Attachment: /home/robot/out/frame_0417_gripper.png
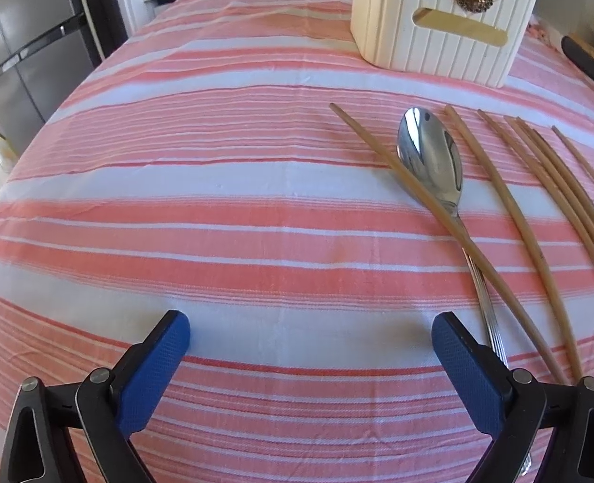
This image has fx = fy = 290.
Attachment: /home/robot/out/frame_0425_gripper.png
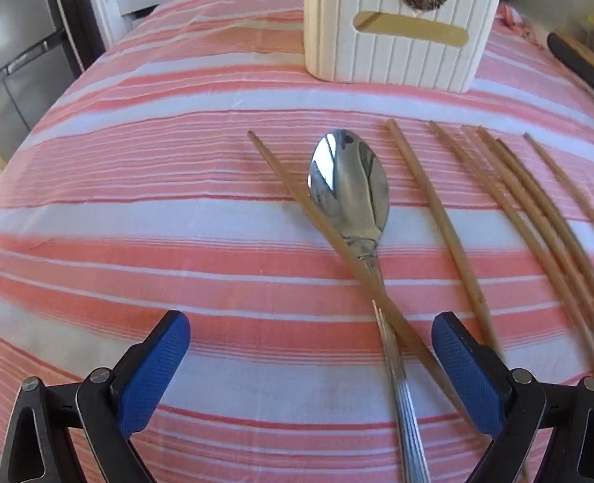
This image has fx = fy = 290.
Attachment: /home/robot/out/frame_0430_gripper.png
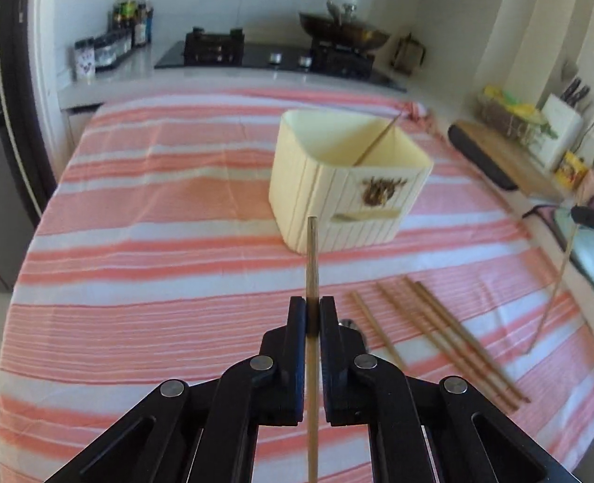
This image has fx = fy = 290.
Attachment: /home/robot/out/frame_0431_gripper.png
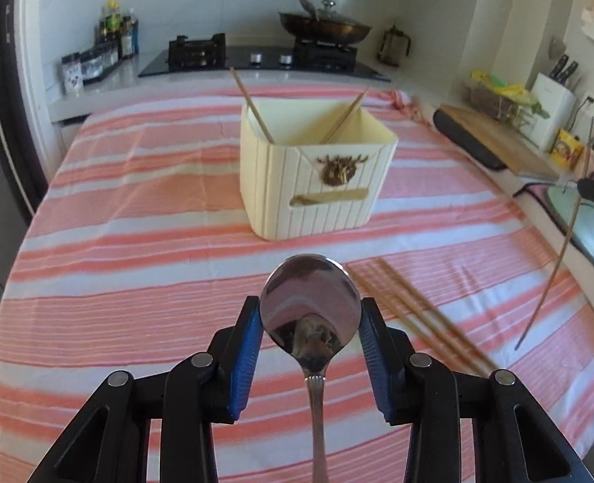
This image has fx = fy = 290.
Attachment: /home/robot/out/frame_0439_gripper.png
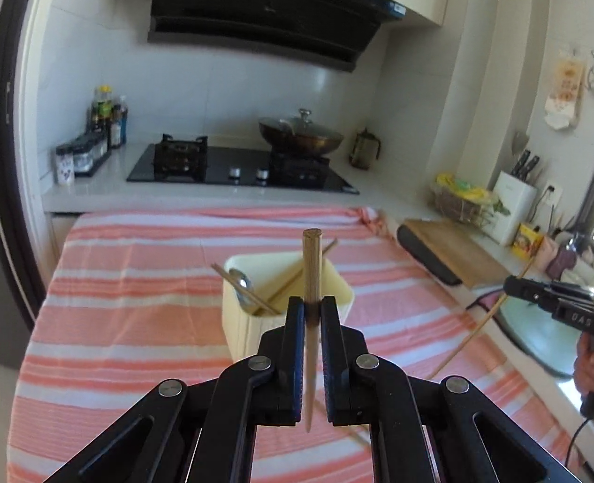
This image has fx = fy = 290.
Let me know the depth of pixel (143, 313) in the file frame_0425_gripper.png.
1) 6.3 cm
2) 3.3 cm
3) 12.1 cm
3
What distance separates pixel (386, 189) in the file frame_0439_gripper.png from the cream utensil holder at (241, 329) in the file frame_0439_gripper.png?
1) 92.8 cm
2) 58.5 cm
1
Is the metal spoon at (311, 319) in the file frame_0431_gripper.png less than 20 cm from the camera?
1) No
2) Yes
2
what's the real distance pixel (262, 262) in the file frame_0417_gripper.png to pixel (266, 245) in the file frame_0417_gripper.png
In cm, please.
0.8 cm.
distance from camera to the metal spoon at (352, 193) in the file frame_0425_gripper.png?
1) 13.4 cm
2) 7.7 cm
1
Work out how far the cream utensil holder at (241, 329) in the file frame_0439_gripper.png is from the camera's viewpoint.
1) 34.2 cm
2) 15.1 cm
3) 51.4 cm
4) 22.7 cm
1
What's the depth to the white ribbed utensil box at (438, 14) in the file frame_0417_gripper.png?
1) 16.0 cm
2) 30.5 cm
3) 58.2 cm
1
